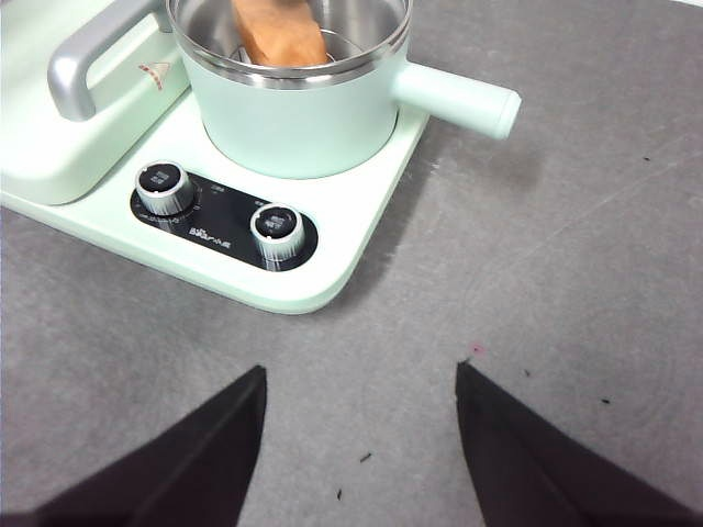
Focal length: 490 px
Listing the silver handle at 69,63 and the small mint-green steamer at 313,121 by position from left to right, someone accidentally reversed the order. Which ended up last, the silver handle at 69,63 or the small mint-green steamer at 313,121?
the silver handle

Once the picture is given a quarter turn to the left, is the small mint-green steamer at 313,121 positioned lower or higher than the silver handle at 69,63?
higher

